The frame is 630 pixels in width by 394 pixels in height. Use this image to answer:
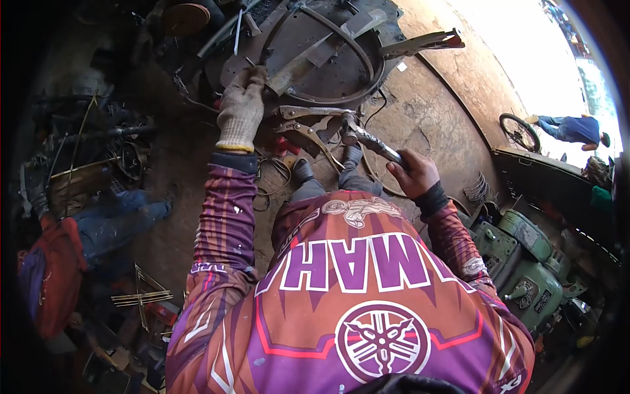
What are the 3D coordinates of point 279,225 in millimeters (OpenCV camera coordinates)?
(-96, 53, 478)

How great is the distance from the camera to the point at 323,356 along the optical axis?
0.429 ft

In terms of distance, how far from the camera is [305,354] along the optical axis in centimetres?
13.3

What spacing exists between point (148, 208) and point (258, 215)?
0.75 metres

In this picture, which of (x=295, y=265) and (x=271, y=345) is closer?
(x=271, y=345)

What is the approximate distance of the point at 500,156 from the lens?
125.0 cm

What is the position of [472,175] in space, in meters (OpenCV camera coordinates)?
(1.274, -0.232, 1.323)

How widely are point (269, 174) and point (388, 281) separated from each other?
43.98 inches

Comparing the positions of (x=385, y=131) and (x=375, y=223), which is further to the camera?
(x=385, y=131)

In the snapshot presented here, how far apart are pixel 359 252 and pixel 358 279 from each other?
0.04 m

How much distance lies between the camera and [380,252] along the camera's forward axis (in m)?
0.23

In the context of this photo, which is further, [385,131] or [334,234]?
[385,131]

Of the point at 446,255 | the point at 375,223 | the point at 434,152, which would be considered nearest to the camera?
the point at 375,223

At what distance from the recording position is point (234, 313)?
7.31 inches

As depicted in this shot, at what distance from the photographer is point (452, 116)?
3.818ft

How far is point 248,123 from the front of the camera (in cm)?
26.6

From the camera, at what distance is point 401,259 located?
0.22 metres

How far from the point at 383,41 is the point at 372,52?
43mm

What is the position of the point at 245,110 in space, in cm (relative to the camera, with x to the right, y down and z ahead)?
(-10.7, -13.3, 25.6)

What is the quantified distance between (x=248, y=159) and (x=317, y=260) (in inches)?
6.93

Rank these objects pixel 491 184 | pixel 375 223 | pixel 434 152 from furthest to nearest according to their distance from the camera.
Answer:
pixel 491 184 → pixel 434 152 → pixel 375 223

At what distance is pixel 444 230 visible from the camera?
32.6cm

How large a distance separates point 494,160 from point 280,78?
195.0cm
